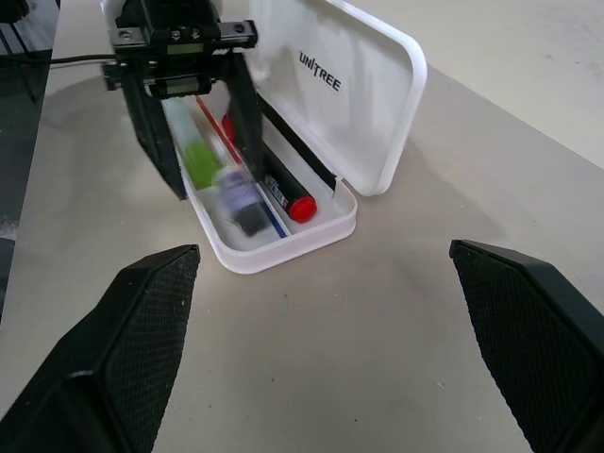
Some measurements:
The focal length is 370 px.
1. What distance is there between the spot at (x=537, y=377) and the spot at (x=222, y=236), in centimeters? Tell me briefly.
The estimated distance from the spot at (x=222, y=236) to the spot at (x=537, y=377) is 16.1 cm.
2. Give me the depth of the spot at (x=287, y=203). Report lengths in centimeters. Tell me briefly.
The spot at (x=287, y=203) is at a depth of 20.1 cm.
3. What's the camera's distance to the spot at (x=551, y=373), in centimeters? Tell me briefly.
The distance between the lens and the spot at (x=551, y=373) is 6.3 cm.
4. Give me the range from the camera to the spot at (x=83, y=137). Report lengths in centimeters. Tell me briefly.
In this image, the depth of the spot at (x=83, y=137) is roughly 26.5 cm.
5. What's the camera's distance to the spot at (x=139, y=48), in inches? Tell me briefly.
The distance from the camera to the spot at (x=139, y=48) is 7.2 in.
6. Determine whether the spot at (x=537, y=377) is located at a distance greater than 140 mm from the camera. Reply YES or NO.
NO
